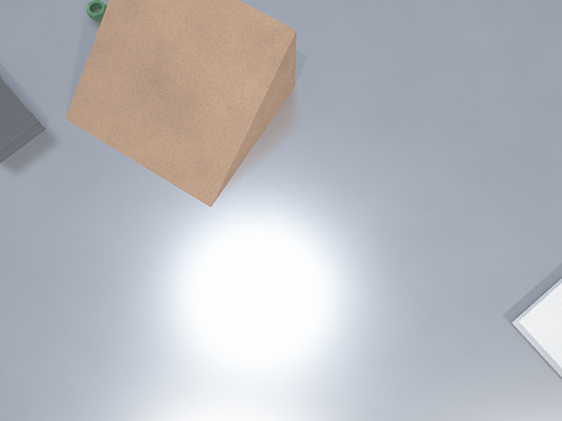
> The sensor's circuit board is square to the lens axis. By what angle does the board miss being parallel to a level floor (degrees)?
17°
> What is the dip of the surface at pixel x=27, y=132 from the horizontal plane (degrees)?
90°
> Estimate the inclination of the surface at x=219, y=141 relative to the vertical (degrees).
59°
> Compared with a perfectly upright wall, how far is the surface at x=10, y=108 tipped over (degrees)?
90°
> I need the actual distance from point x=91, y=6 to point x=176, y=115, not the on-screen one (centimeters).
11.9 centimeters
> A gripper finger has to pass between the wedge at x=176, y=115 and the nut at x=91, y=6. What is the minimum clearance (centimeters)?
2.5 centimeters
